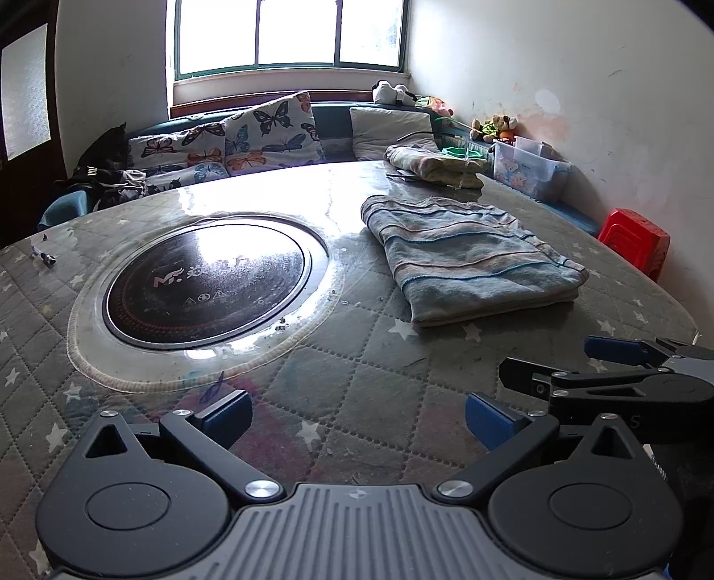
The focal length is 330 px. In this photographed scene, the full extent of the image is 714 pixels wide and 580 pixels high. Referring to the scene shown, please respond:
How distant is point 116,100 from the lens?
4.186 feet

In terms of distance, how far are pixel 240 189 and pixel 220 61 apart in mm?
2544

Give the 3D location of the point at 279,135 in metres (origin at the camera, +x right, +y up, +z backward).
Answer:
(-0.481, 1.050, -1.723)

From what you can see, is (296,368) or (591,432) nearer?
(591,432)

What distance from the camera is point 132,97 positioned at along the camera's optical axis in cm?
132.3

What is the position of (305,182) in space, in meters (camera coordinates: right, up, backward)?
(-0.099, 0.233, -0.555)

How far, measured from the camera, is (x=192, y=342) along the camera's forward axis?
0.812 ft

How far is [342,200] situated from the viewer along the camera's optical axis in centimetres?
49.1

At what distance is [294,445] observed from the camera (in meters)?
0.185

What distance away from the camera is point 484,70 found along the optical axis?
180.8 centimetres

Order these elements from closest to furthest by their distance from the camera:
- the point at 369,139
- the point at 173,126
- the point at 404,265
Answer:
the point at 404,265
the point at 173,126
the point at 369,139

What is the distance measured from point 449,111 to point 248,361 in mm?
2673

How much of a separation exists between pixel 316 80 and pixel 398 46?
95.7 cm

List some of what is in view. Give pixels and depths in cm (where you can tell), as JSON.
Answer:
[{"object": "red stool", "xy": [633, 238], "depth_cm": 105.9}, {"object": "clear storage box", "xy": [530, 169]}]

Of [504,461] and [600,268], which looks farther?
[600,268]

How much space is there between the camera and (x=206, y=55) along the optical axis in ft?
6.171

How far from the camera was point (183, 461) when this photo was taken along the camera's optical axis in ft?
0.243

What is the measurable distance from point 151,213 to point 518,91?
2246 mm
